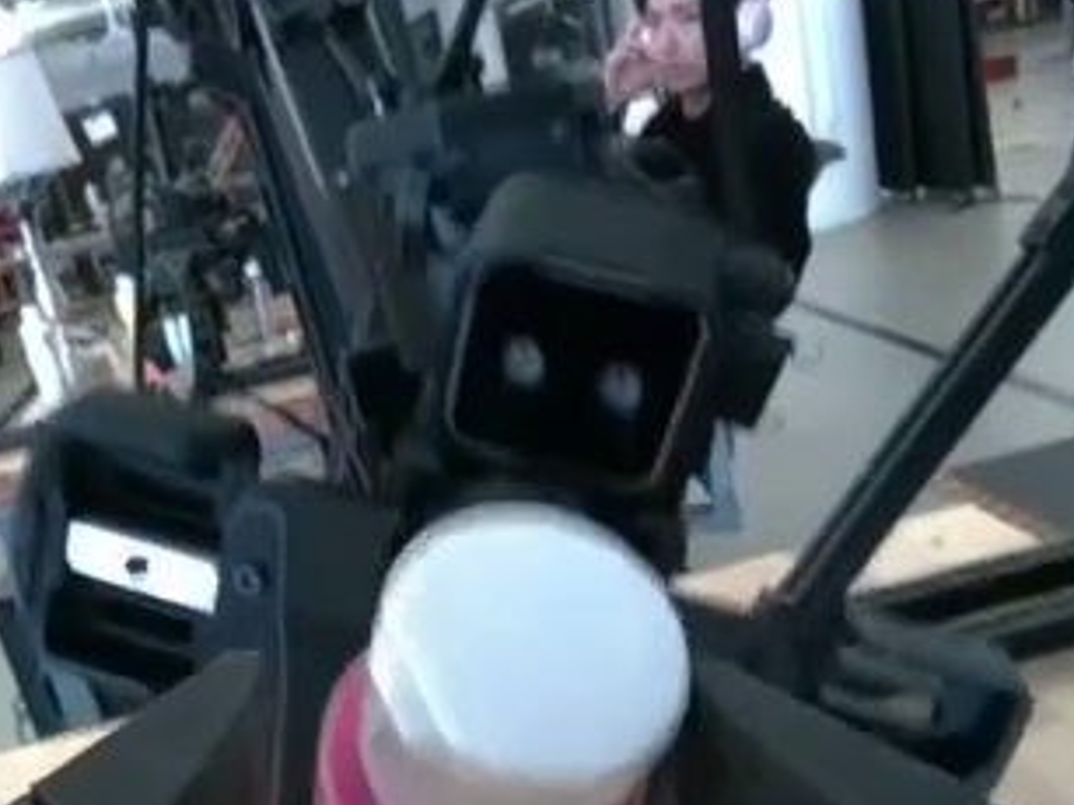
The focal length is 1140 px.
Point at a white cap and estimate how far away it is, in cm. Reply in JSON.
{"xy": [530, 649], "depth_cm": 9.8}
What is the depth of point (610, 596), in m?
0.10
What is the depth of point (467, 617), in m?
0.10
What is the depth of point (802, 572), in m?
0.52
